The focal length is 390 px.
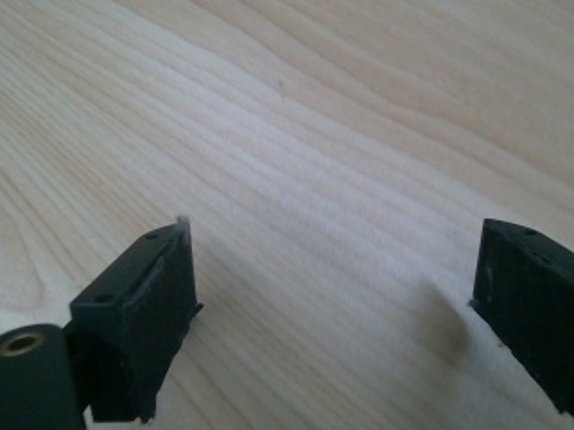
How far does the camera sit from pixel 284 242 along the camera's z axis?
0.398 ft

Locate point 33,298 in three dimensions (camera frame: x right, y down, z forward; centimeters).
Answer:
(-7.1, 2.4, 11.2)

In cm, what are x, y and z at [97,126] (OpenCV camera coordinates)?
(-6.6, -3.1, 13.8)

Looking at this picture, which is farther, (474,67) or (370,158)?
(474,67)

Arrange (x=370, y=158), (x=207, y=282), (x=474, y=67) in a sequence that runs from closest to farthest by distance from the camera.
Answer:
(x=207, y=282) → (x=370, y=158) → (x=474, y=67)

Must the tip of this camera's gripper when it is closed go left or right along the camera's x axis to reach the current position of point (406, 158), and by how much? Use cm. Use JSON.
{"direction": "right", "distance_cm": 2.9}

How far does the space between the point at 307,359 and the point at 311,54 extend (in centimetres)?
11.6

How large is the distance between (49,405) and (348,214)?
9.5cm

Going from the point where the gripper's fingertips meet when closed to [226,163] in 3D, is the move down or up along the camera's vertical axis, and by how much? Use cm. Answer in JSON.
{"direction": "up", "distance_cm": 2.4}

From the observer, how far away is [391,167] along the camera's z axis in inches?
5.28

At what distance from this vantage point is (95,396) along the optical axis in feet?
0.213

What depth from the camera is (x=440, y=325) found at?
11.2 cm

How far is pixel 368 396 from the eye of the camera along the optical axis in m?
0.103

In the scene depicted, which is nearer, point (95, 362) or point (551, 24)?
point (95, 362)

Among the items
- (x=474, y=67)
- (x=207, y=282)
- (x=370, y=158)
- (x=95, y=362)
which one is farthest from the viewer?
(x=474, y=67)

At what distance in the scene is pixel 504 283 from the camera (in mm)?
81

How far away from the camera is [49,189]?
5.00 inches

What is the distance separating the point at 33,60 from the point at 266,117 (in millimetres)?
92

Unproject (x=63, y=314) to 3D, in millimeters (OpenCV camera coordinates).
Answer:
(-62, 28, 110)

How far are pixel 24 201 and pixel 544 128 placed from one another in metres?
0.184

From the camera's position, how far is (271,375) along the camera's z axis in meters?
0.105

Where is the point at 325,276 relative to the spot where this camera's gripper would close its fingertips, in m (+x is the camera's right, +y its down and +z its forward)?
(-0.002, 0.012, 0.005)

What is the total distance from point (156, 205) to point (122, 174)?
0.055 feet

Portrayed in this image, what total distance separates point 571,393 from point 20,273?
0.136 meters

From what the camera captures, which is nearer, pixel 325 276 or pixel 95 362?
pixel 95 362

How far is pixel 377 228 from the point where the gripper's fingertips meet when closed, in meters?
0.020

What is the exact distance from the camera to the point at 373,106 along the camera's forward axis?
5.74 inches
